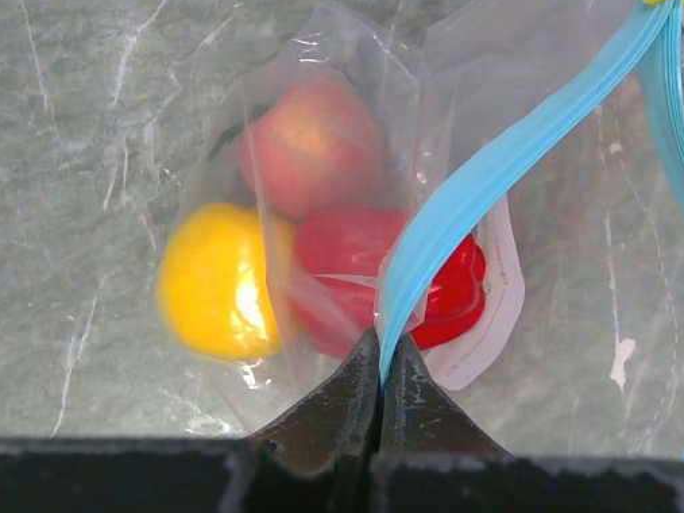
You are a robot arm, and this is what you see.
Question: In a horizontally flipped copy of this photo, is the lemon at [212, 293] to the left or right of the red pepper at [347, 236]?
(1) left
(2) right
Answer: (2)

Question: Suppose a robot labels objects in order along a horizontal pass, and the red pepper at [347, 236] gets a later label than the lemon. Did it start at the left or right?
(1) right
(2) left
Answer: (2)

